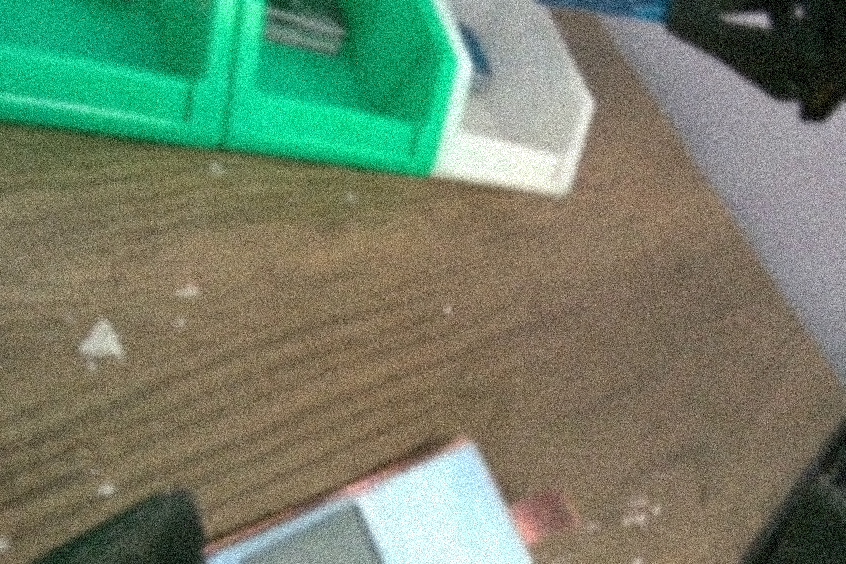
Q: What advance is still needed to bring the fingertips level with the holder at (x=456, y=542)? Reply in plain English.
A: 13.6 centimeters more.
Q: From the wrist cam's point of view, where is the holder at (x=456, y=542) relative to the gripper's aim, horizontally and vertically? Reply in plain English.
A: That's 1.7 centimeters left and 14.5 centimeters down.
